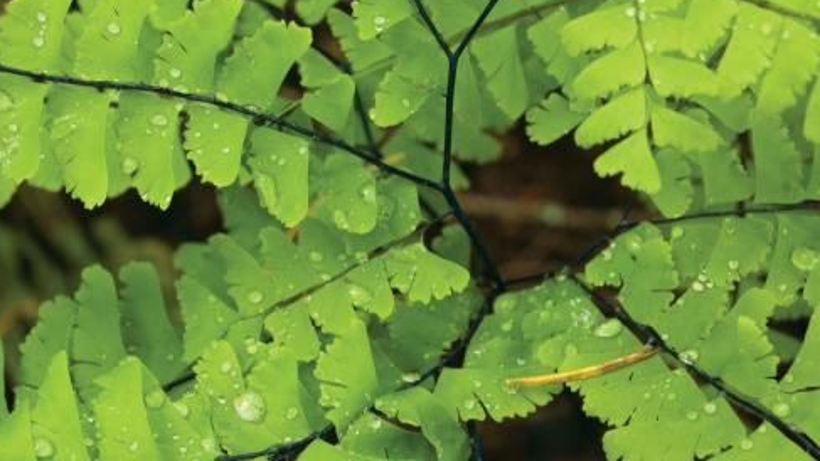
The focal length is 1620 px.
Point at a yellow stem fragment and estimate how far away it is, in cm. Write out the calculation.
Pixel: (583, 370)
Opposite edges: (509, 387), (657, 352)
Apparent span = sqrt((657 - 509)^2 + (387 - 352)^2) = 152 px
Actual span ≈ 2.5 cm
Depth = focal length * actual span / apparent span = 1620 * 2.5 / 152 = 26.6 cm
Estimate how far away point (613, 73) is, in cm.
26.0
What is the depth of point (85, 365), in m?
0.297
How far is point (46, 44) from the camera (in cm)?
27.4
